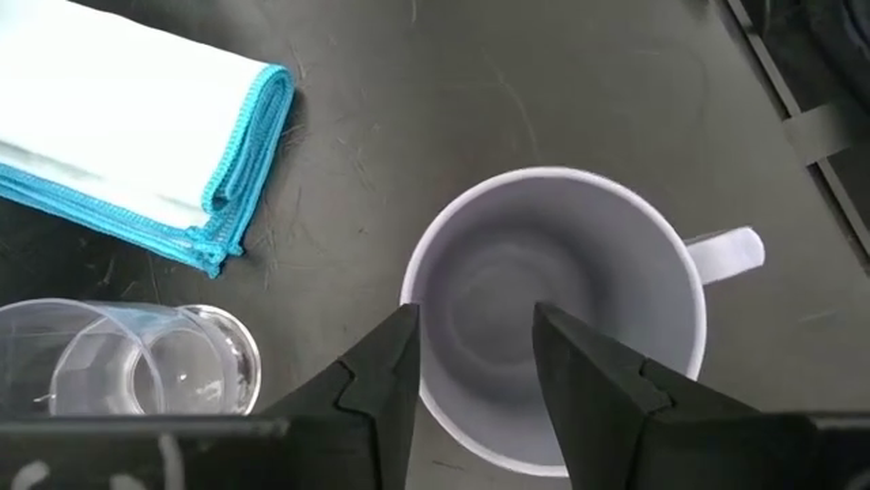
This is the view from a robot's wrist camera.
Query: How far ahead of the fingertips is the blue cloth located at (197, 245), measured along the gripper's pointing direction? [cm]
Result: 8.5 cm.
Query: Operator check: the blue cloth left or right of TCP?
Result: Left.
